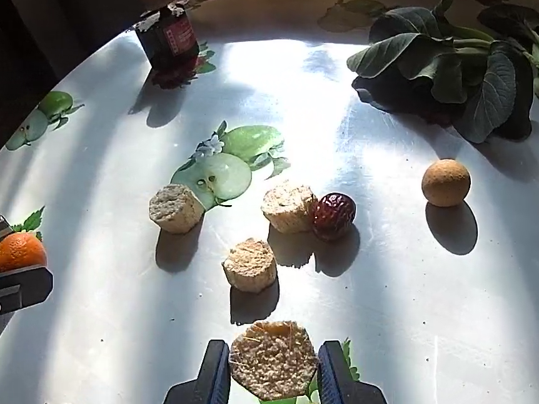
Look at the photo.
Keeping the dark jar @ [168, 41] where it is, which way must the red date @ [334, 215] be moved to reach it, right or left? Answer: left
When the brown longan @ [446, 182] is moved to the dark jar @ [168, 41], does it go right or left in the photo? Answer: left
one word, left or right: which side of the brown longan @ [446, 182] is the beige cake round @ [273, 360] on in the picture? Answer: left
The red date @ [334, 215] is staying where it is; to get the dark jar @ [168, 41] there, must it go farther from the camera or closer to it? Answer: closer
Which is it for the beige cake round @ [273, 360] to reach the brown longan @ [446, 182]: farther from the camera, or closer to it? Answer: farther
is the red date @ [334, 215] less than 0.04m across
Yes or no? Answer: Yes.
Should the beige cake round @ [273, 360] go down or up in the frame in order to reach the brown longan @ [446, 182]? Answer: up
